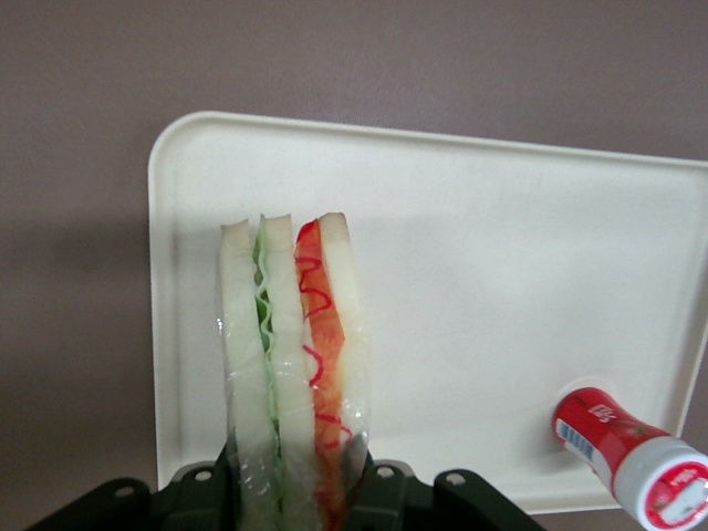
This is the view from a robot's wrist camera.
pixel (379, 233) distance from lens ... 10.4 in
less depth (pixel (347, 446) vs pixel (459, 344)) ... pixel (347, 446)
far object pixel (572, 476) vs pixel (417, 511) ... pixel (572, 476)
